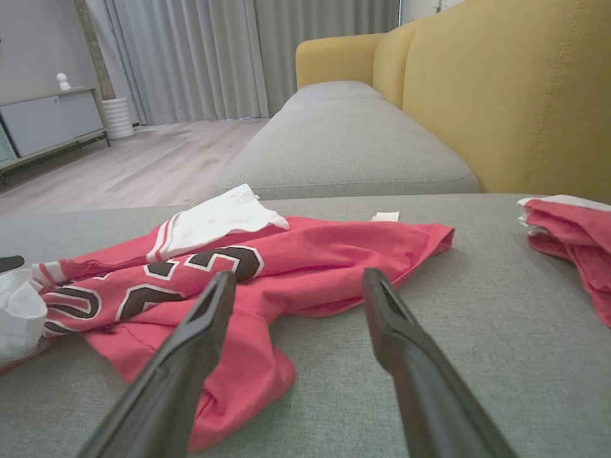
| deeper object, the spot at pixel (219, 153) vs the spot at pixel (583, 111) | The spot at pixel (219, 153) |
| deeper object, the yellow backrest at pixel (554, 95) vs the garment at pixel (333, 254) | The yellow backrest |
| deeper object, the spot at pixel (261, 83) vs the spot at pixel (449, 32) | The spot at pixel (261, 83) |
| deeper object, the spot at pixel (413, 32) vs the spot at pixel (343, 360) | The spot at pixel (413, 32) |
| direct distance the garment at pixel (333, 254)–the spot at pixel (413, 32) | 60 in |
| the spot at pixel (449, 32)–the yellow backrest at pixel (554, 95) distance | 21 in |
